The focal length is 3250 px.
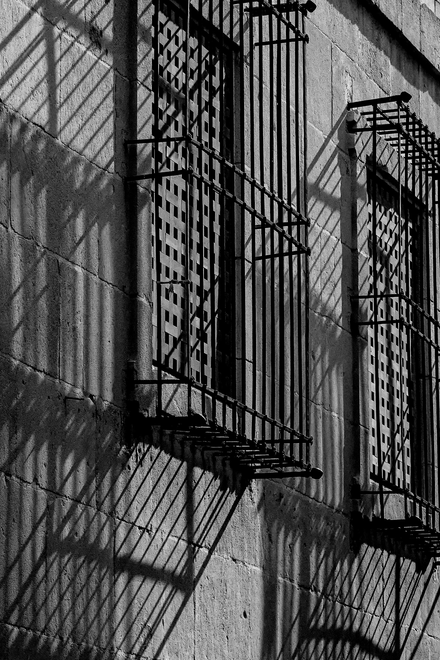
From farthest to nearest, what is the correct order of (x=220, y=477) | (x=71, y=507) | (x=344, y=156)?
(x=344, y=156), (x=220, y=477), (x=71, y=507)

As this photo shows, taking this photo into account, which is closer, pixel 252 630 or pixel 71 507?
pixel 71 507

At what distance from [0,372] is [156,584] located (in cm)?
210

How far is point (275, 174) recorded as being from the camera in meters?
16.5

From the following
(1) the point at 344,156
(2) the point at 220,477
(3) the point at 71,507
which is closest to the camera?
(3) the point at 71,507

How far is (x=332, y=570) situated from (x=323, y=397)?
91 centimetres

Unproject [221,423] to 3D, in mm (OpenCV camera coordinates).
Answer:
(7, 423, 14641)

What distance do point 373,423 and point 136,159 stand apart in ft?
16.3

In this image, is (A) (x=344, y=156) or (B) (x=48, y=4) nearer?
(B) (x=48, y=4)

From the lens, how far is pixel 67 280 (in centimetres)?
1274

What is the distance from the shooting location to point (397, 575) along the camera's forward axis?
18684 millimetres

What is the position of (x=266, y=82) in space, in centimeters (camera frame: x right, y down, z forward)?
(23, -125, 1641)

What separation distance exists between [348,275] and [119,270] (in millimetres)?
4691

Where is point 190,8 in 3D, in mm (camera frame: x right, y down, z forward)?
(-136, -1492, 15083)

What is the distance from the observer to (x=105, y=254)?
13.3 metres

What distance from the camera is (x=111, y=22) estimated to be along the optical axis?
13.7 meters

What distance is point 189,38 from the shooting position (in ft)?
49.2

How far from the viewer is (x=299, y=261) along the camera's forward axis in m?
15.8

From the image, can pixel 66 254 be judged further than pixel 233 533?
No

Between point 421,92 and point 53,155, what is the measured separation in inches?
316

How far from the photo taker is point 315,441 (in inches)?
665

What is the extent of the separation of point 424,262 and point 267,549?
179 inches

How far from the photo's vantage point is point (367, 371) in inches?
716
